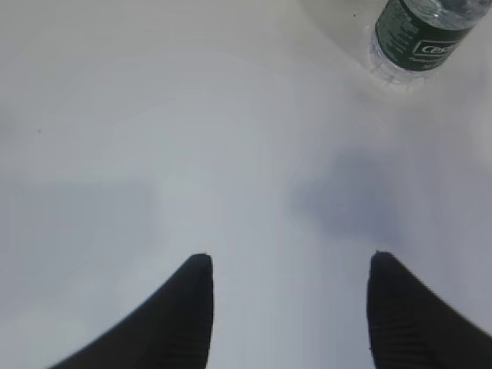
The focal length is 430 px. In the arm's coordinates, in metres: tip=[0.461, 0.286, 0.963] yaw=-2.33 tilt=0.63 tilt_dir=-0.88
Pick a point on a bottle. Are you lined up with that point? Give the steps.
Bottle: at (433, 10)
Going straight down, the gripper lands at: (261, 285)
Offset right in the picture ≈ 0.097 m
Offset up in the picture ≈ 0.164 m
Picture right, in the arm's axes = (cos(yaw), sin(yaw)) = (cos(-2.33), sin(-2.33)) = (-0.688, -0.725)
Picture up, in the arm's axes = (-sin(yaw), cos(yaw)) = (0.725, -0.688)
Move = offset right · picture right + offset up · picture up = 0.097 · (-0.688, -0.725) + 0.164 · (0.725, -0.688) = (0.052, -0.183) m
Target = tip + move = (0.461, 0.286) + (0.052, -0.183) = (0.513, 0.103) m
Length of the move = √(0.052² + (-0.183)²) = 0.190 m
Lined up (within 0.02 m)? 0.190 ≥ 0.02, so no
